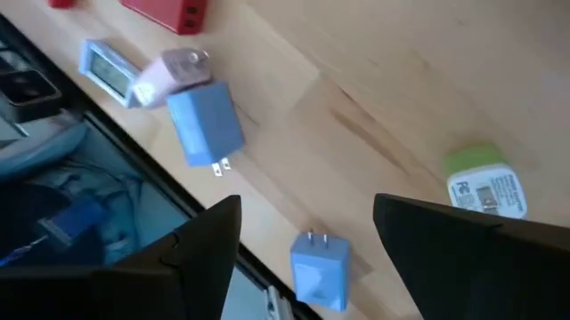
lens-to-spot at pixel column 362, row 278 distance (inches): 10.0
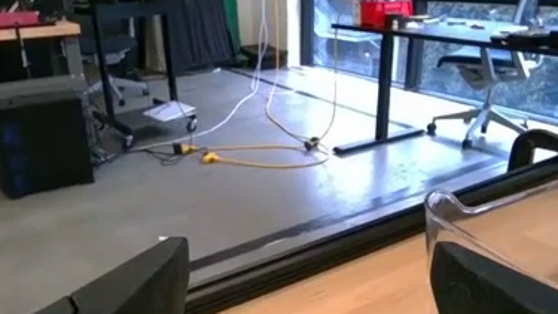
lens-to-spot at pixel column 46, row 170 distance (inches): 98.8
